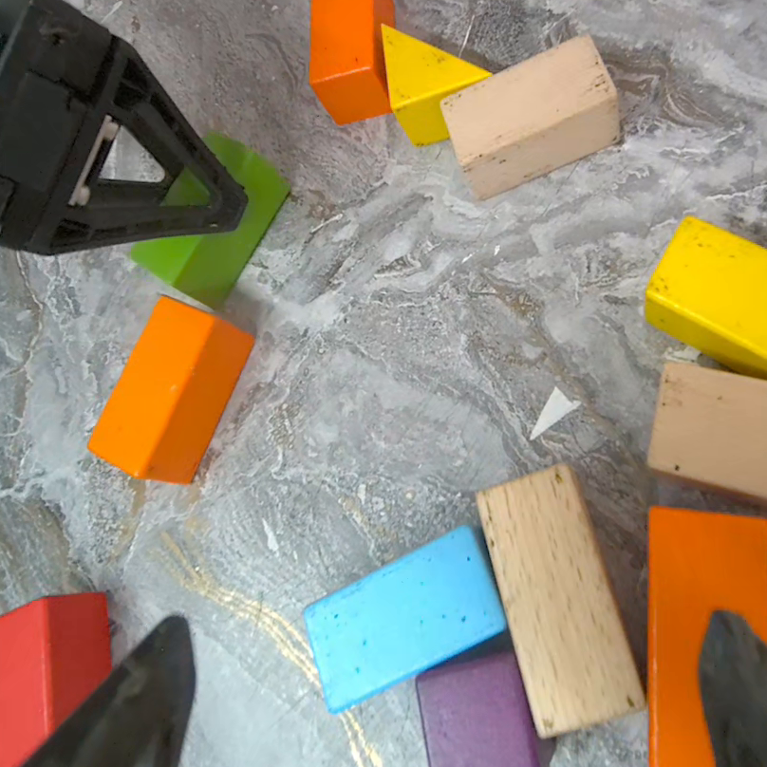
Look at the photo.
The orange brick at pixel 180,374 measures 3.8 centimetres across.
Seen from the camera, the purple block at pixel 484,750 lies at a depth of 16.9 centimetres.
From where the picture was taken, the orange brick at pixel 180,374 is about 23.4 centimetres away.
